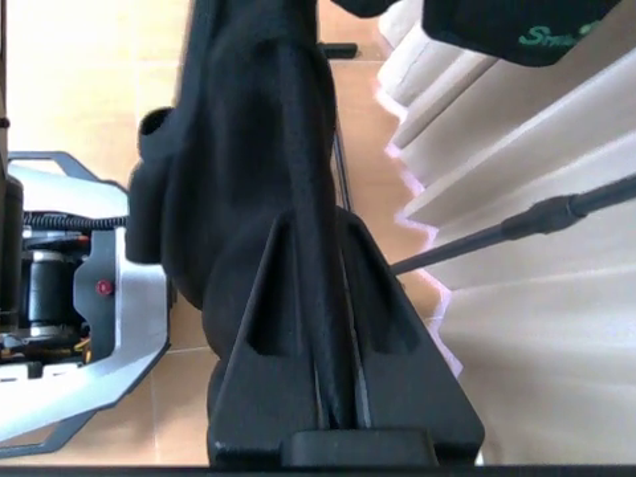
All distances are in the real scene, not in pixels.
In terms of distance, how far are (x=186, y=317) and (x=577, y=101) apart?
3.057 ft

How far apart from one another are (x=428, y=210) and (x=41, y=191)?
95.3 centimetres

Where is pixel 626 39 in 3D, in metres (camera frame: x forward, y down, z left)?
(0.645, -0.289, -0.445)

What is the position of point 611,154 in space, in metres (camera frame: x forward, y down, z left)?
(0.718, -0.136, -0.472)

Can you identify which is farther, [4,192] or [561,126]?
[561,126]

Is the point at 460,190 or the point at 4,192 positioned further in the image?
the point at 460,190

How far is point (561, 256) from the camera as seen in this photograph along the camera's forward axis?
2.838ft

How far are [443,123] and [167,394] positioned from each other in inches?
38.34

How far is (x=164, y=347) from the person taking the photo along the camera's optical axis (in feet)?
2.777

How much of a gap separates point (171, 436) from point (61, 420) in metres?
0.306

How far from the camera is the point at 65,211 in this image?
830mm

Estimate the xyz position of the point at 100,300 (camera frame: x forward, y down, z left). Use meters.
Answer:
(0.816, 0.124, 0.436)

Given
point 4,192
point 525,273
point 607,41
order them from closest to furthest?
point 4,192 < point 607,41 < point 525,273

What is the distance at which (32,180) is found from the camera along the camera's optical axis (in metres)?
0.831

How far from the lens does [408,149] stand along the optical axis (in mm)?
1291

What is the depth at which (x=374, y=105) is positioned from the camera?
132.0 centimetres

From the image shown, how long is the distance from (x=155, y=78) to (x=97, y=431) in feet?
3.084

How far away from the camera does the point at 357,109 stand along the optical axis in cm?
130.2

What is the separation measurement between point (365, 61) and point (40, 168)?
966 millimetres

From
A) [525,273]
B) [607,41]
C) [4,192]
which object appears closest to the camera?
[4,192]

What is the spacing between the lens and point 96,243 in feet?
2.747

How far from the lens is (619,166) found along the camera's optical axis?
0.710 meters

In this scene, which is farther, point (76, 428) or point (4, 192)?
point (76, 428)
